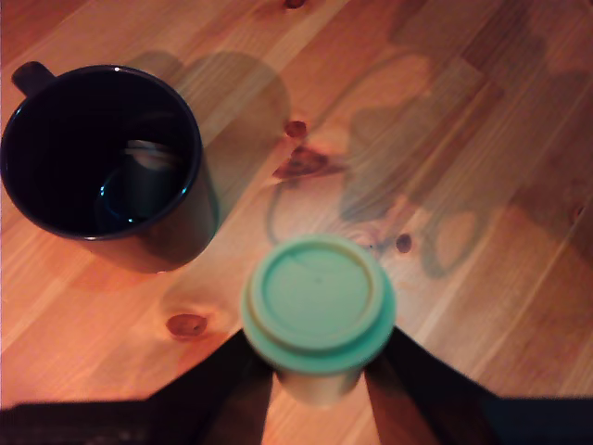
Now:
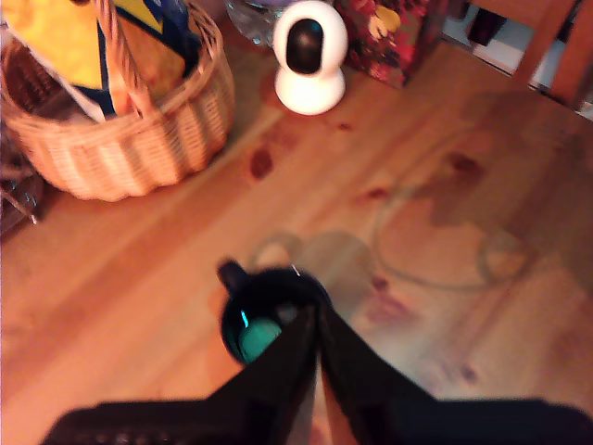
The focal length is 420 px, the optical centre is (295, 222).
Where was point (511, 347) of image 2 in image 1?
[457, 203]
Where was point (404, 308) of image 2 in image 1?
[323, 157]
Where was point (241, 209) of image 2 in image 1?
[91, 16]
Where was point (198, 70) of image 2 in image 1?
out of view
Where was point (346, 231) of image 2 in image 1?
[249, 53]
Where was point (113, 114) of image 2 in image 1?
out of view
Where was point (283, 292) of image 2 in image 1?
[131, 118]
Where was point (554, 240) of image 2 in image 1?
[521, 70]
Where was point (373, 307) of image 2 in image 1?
[284, 159]
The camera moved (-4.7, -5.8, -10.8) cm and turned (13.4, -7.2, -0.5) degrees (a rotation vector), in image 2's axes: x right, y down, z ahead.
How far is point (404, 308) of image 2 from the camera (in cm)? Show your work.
Same point in image 1: (323, 157)
Lens distortion: small
Without the rotation = (323, 157) rotated by (-13.4, 7.2, 0.5) degrees = (377, 256)
Disparity in y = 256 − 308 = -52 px
Pixels from centre = 256 − 222 = 34 px
Depth = (focal length × move down − pixels from centre × move ahead) / disparity = (420 × (-5.8) − 34 × (-10.8)) / (-52) = (-2436 − (-367.2)) / (-52) = -2068.8 / (-52) = 39.8 cm
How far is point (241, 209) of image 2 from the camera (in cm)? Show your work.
Same point in image 1: (91, 16)
Lens distortion: small
Without the rotation = (91, 16) rotated by (-13.4, 7.2, 0.5) degrees = (167, 133)
Disparity in y = 133 − 209 = -76 px
Pixels from centre = 133 − 222 = -89 px
Depth = (focal length × move down − pixels from centre × move ahead) / disparity = (420 × (-5.8) − (-89) × (-10.8)) / (-76) = (-2436 − 961.2) / (-76) = -3397.2 / (-76) = 44.7 cm
